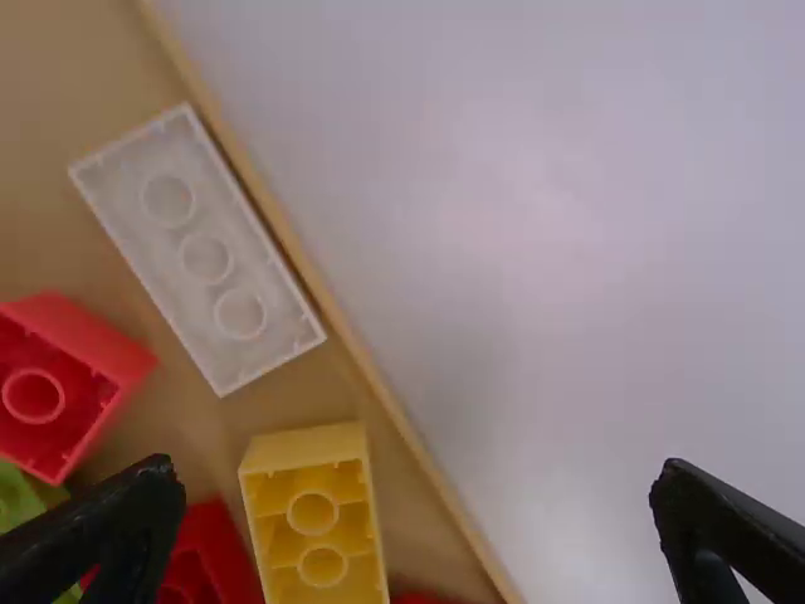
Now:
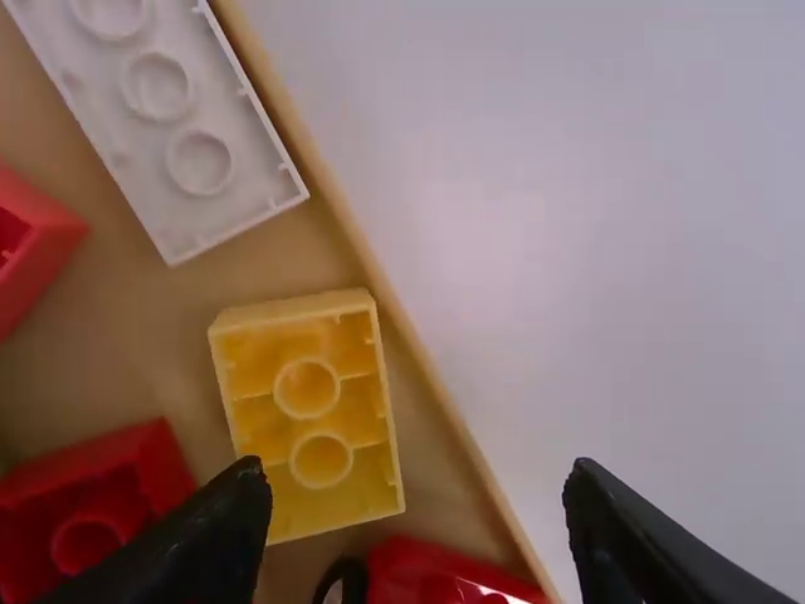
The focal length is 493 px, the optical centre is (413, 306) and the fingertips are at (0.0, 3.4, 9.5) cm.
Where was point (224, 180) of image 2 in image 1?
[258, 328]
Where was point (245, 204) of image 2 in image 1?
[275, 346]
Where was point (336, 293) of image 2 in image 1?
[341, 429]
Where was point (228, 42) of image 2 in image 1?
[261, 225]
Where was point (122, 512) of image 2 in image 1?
[187, 580]
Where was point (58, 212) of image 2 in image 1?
[137, 365]
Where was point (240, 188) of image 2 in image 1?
[271, 333]
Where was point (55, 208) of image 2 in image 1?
[134, 353]
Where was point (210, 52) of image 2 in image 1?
[247, 232]
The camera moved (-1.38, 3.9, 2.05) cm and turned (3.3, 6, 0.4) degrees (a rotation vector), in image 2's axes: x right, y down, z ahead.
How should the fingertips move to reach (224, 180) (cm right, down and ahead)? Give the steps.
In image 1: (258, 328)
Lens distortion: small
With the camera's turn undone = (258, 328) rotated by (-3.3, -6, -0.4) degrees = (199, 359)
Parallax in y = 359 - 180 = 179 px
Pixels from centre = 359 - 306 = 53 px
Depth = (focal length · move down - pixels from centre · move ahead) / parallax = (493 · 3.9 - 53 · 2.05) / 179 = (1922.7 - 108.65) / 179 = 1814.05 / 179 = 10.1 cm
Right of the camera = (x - centre x) · depth / focal length = (224 - 413) · 10.1 / 493 = -3.9 cm
Down from the camera = (y - centre y) · depth / focal length = (180 - 306) · 10.1 / 493 = -2.6 cm
Offset = (right, down, depth) - fingertips = (-3.9, -2.6, 10.1) - (0.0, 3.4, 9.5) = (-3.9, -6.0, 0.6) cm
Would the fingertips close on that exact spot? no
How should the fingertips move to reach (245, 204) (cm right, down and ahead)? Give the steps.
In image 1: (275, 346)
Lens distortion: small
With the camera's turn undone = (275, 346) rotated by (-3.3, -6, -0.4) degrees = (217, 378)
Parallax in y = 378 - 204 = 174 px
Pixels from centre = 378 - 306 = 72 px
Depth = (focal length · move down - pixels from centre · move ahead) / parallax = (493 · 3.9 - 72 · 2.05) / 174 = (1922.7 - 147.6) / 174 = 1775.1 / 174 = 10.2 cm
Right of the camera = (x - centre x) · depth / focal length = (245 - 413) · 10.2 / 493 = -3.5 cm
Down from the camera = (y - centre y) · depth / focal length = (204 - 306) · 10.2 / 493 = -2.1 cm
Offset = (right, down, depth) - fingertips = (-3.5, -2.1, 10.2) - (0.0, 3.4, 9.5) = (-3.5, -5.5, 0.7) cm
Would the fingertips close on that exact spot? no
